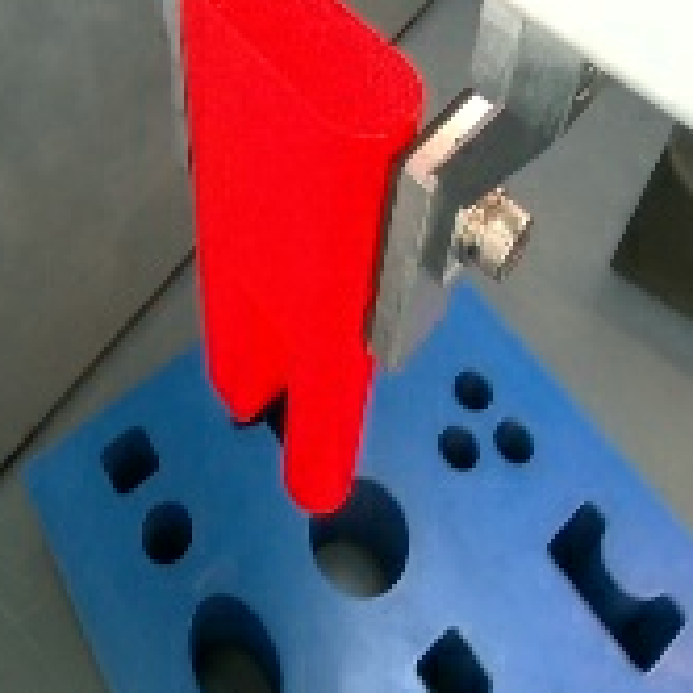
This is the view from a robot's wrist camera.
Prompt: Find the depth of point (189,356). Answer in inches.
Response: 12.4

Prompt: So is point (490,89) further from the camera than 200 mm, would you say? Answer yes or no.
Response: no

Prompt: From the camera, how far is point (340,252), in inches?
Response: 4.8

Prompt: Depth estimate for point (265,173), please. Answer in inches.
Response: 5.0

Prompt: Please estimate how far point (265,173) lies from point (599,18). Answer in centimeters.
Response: 6.9

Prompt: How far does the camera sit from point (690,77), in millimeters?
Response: 71

